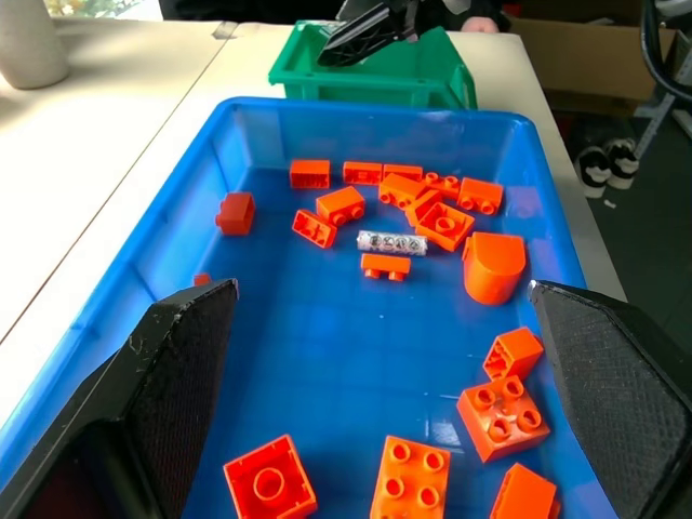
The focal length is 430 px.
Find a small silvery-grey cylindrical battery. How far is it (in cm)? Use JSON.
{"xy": [381, 242], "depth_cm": 28.4}
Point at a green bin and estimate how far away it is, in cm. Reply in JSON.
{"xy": [430, 70], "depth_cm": 40.5}
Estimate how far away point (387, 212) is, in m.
0.317
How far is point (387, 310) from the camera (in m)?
0.262
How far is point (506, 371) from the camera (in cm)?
21.5
